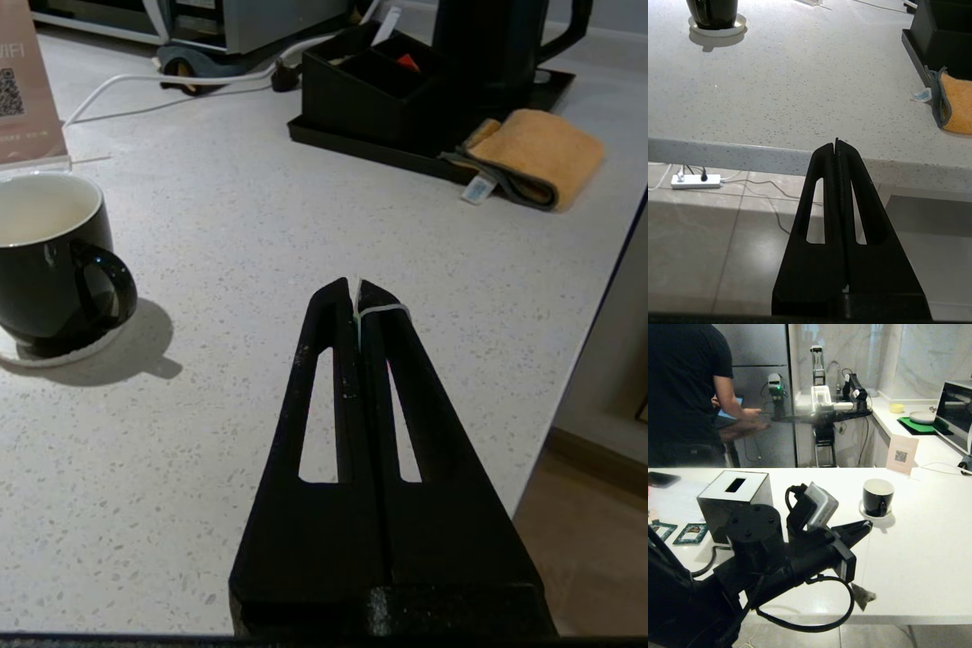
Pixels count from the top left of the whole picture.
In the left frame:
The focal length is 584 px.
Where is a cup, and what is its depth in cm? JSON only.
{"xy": [29, 260], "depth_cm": 32.4}
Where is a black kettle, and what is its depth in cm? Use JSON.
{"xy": [490, 46], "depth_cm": 66.8}
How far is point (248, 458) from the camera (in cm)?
33.3
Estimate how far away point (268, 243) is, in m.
0.494
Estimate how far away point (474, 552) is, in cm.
7.1
